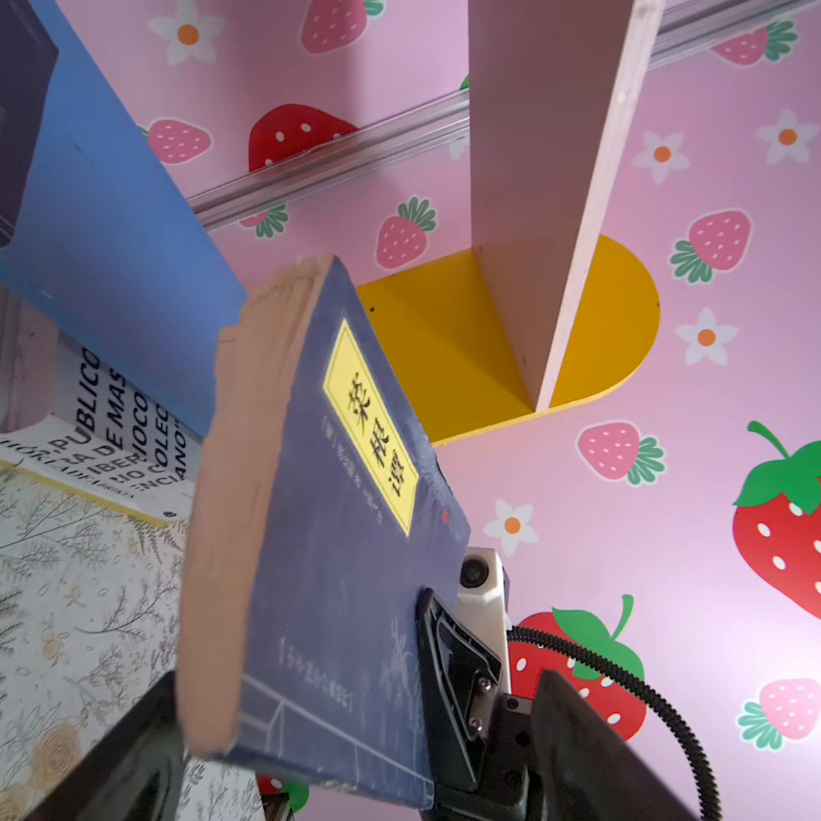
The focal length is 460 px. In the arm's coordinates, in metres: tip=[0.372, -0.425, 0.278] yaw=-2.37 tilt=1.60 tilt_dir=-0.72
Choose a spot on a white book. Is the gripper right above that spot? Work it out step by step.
White book: at (123, 426)
Spot straight below the gripper: (292, 717)
Offset right in the picture ~ -0.022 m
Offset up in the picture ~ 0.233 m
Picture right, in the arm's axes = (cos(yaw), sin(yaw)) = (cos(-2.37), sin(-2.37)) = (-0.717, -0.697)
Picture up, in the arm's axes = (-sin(yaw), cos(yaw)) = (0.697, -0.717)
Move = offset right * picture right + offset up * picture up = -0.022 * (-0.717, -0.697) + 0.233 * (0.697, -0.717) = (0.178, -0.152) m
Goal = tip + move = (0.372, -0.425) + (0.178, -0.152) = (0.550, -0.577) m
Length of the move = sqrt(0.178**2 + (-0.152)**2) = 0.234 m
Lined up (within 0.02 m)? 0.234 >= 0.02, so no
